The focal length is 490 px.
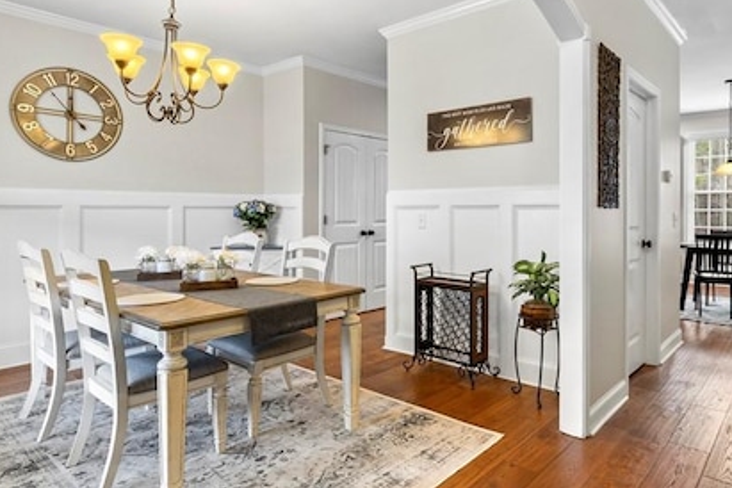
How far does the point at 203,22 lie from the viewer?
4.05m

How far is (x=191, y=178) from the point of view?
491 centimetres

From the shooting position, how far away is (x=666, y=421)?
2528 millimetres

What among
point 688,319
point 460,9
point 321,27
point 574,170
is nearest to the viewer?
point 574,170

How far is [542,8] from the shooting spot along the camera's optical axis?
2159 millimetres

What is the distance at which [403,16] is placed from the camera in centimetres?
366

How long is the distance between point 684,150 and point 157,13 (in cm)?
748

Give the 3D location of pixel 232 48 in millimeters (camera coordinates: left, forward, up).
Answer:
(1226, 4718, 1854)

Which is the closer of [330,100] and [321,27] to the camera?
[321,27]

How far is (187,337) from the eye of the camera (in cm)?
203

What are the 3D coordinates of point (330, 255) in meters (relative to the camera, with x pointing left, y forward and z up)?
(0.20, 3.08, -0.06)

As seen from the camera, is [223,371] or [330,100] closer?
[223,371]

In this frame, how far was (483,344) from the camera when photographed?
126 inches

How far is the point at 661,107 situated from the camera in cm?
337

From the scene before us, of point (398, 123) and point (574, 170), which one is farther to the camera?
point (398, 123)

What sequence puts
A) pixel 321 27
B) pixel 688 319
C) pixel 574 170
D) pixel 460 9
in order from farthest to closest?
pixel 688 319 > pixel 321 27 > pixel 460 9 > pixel 574 170

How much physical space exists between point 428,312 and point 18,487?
2262mm

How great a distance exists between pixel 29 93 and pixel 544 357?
4.22 meters

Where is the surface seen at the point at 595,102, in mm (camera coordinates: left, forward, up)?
(-1205, 2364, 741)

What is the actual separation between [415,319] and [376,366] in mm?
489

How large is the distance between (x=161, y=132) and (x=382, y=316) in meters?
2.76

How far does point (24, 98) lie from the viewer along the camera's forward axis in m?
4.00

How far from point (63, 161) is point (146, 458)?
277 centimetres
